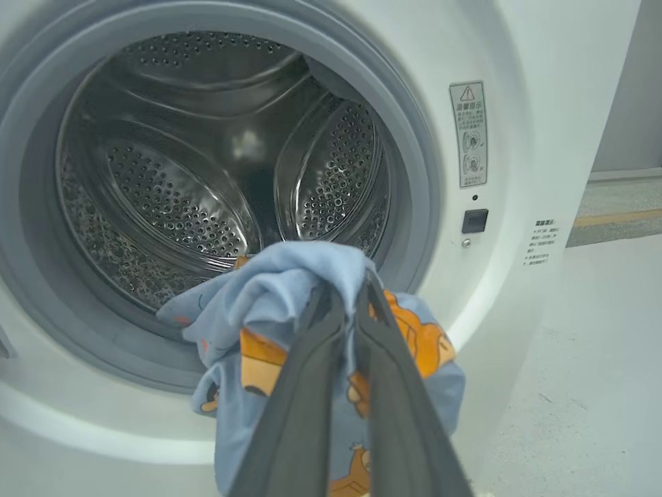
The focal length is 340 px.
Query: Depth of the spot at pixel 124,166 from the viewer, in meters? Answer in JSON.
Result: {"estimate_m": 0.567}
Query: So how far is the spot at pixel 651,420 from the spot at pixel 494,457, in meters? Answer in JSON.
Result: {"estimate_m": 0.346}
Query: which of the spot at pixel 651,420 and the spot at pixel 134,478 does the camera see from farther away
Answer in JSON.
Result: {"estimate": "spot at pixel 651,420"}
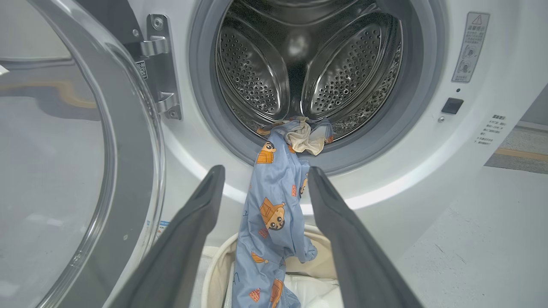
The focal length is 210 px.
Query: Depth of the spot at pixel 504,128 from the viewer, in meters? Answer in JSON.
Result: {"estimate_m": 0.286}
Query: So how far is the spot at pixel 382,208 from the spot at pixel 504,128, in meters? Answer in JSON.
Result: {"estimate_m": 0.219}
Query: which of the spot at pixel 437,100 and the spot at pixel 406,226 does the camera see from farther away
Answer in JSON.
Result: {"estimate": "spot at pixel 406,226"}
